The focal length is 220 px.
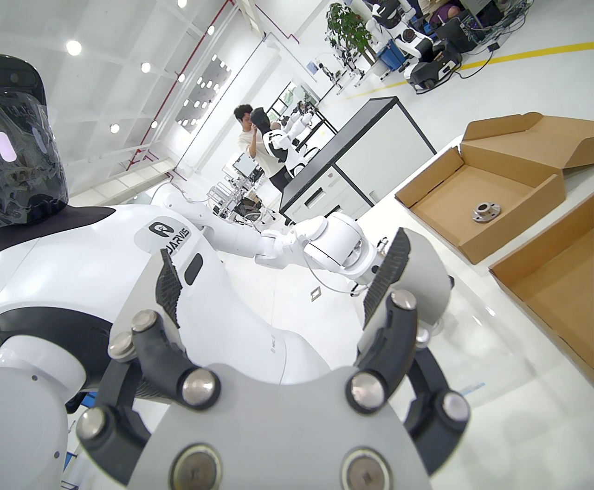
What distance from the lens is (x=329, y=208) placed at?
1.14 metres

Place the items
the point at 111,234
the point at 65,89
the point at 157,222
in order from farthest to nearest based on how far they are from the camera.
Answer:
the point at 65,89
the point at 157,222
the point at 111,234

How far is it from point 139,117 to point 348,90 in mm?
4440

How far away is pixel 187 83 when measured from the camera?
15.810 ft

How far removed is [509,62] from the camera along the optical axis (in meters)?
1.89

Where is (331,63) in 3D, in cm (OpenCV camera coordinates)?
(95.8, -353.3, 428.8)

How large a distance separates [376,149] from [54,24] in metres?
4.30

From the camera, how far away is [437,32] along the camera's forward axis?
2.59 m

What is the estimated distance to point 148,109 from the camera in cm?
479.5

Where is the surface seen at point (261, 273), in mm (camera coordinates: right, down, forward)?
(-361, 511, 3364)

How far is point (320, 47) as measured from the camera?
4183 mm

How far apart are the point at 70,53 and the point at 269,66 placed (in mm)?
3388

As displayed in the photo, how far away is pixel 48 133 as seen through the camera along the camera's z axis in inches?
11.90

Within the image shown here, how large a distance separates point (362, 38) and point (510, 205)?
13.871ft

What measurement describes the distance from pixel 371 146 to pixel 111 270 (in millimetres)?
1061

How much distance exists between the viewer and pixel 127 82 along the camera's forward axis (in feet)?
12.92

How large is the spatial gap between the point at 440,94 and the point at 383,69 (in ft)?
5.25

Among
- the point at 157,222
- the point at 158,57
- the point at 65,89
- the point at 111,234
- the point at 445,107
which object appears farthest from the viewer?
the point at 158,57

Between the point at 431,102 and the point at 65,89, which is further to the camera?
the point at 65,89

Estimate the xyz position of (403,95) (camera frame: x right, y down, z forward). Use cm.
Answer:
(189.7, -226.7, 334.3)

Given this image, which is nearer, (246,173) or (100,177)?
(246,173)

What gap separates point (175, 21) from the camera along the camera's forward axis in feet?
12.39

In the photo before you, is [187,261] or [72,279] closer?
[72,279]
